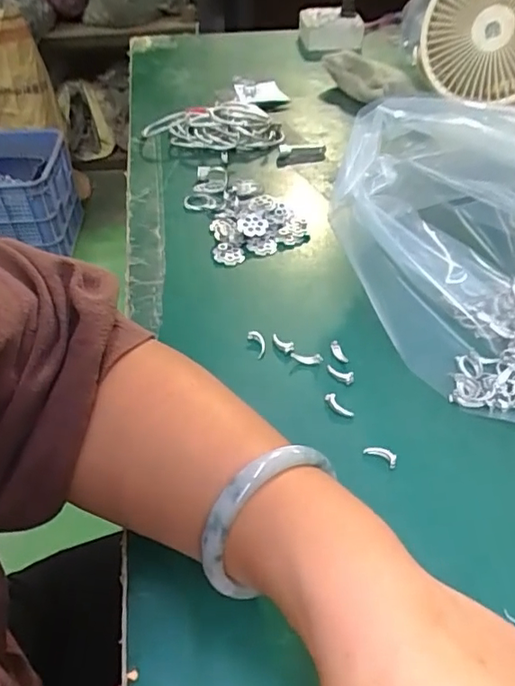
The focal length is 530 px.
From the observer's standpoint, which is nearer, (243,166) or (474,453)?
(474,453)

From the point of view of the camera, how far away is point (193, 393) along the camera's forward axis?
24.5cm

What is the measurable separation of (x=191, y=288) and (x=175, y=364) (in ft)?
0.561

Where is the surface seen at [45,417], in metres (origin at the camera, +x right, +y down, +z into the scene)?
(-0.095, 0.033, 0.239)

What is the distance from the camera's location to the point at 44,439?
0.239 m

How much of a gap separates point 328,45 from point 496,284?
56.7 centimetres

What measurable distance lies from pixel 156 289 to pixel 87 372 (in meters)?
0.180

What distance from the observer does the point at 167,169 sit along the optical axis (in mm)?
539

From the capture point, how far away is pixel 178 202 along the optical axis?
0.485m

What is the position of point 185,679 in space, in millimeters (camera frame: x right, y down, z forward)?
(-32, 148, 234)

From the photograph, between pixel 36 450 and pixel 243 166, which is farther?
pixel 243 166

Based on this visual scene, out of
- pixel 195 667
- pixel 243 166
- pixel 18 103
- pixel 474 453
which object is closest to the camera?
pixel 195 667

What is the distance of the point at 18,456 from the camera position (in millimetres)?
246

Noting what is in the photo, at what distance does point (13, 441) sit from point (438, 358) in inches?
10.49

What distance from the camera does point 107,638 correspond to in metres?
0.422

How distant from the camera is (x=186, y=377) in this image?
0.253 meters

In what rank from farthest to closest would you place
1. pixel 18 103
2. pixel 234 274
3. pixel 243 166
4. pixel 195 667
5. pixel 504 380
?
pixel 18 103, pixel 243 166, pixel 234 274, pixel 504 380, pixel 195 667

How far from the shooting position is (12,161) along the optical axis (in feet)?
5.060

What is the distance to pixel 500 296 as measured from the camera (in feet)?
1.285

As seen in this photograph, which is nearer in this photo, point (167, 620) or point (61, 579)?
point (167, 620)

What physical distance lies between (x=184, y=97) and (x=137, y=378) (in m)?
0.574

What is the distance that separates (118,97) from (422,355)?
5.290 ft

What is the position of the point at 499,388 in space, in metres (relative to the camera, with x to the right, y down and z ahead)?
(0.156, 0.029, 0.342)
